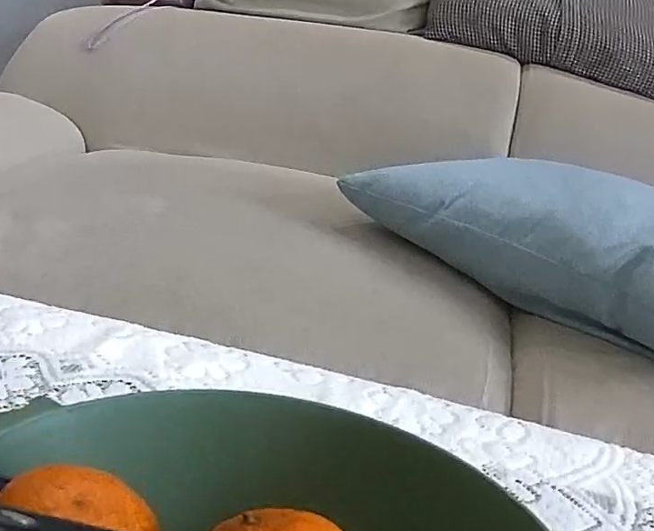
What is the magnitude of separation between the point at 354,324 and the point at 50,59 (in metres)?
1.019

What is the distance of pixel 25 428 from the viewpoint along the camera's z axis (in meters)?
0.201

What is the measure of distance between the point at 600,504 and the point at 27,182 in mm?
757

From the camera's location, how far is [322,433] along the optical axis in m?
0.240

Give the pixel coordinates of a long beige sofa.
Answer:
(287,165)

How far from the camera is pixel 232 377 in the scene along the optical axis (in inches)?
16.85

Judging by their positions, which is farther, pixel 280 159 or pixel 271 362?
pixel 280 159

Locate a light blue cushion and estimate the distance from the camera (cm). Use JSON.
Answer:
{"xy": [570, 256], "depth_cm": 59.2}

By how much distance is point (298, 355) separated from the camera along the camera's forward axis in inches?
19.39

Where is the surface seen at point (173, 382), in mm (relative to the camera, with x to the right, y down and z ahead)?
(-95, 71, 409)

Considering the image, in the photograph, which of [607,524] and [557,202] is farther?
[557,202]

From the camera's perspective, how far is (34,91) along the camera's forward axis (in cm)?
125.7

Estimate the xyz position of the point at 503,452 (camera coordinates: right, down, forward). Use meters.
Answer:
(0.108, 0.110, 0.394)

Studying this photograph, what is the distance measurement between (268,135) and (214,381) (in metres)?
0.817

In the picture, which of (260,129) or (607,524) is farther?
(260,129)

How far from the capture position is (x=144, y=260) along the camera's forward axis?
23.93 inches

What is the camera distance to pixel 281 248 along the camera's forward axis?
66.6 centimetres

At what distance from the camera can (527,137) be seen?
1.124m

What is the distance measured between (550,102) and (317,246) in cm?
65.3
